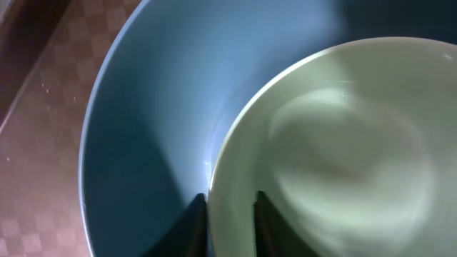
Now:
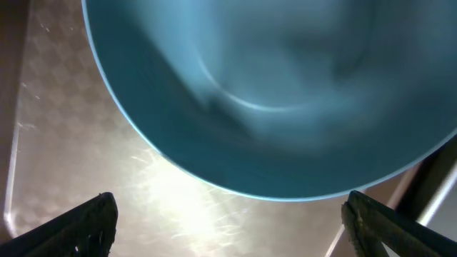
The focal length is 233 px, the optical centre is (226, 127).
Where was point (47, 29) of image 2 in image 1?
[47, 90]
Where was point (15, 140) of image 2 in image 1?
out of view
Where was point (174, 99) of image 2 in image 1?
[164, 224]
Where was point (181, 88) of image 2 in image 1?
[177, 207]
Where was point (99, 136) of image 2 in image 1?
[64, 223]
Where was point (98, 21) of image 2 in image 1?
[97, 137]
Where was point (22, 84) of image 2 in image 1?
out of view
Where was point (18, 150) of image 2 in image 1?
out of view
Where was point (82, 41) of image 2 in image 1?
[81, 114]
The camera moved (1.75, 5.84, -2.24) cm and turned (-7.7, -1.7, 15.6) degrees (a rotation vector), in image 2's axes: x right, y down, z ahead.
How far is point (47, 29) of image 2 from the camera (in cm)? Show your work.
Match in image 1: (47, 90)
Lens distortion: small
With the camera's turn undone = (47, 90) rotated by (7.7, 1.7, -15.6) degrees = (47, 108)
Disparity in y = 108 - 29 = 79 px
Pixels from centre = 108 - 127 = -19 px
Depth = (focal length * move down - pixels from centre * move ahead) / disparity = (233 * 5.84 - (-19) * (-2.24)) / 79 = (1360.72 - 42.56) / 79 = 1318.16 / 79 = 16.7 cm
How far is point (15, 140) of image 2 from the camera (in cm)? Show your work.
Match in image 1: out of view, so can't triangulate
Depth by eye: about 18.4 cm
